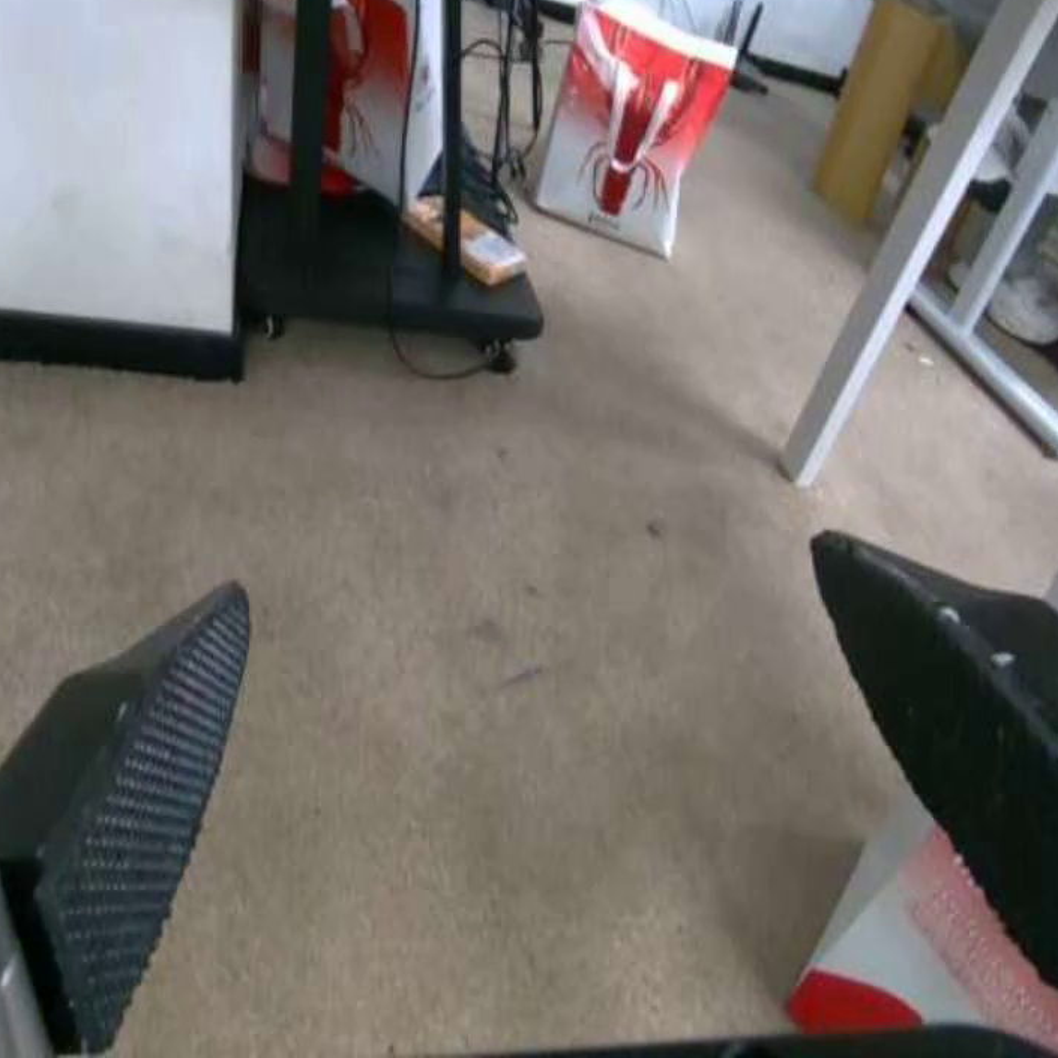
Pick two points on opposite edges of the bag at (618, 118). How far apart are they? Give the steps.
Physical span ~ 27.0 cm
Endpoints: (557, 97), (697, 146)
Span in the image = sqrt((697 - 557)**2 + (146 - 97)**2) = 148 px
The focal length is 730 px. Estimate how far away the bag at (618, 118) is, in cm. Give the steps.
Distance from the camera = focal length * physical span / span in the image = 730 * 27.0 / 148 = 133.2 cm
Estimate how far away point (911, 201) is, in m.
0.87
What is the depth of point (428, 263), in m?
1.04
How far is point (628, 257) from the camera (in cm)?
142.7
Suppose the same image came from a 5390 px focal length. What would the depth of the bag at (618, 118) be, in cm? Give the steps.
Distance from the camera = focal length * physical span / span in the image = 5390 * 27.0 / 148 = 983.3 cm
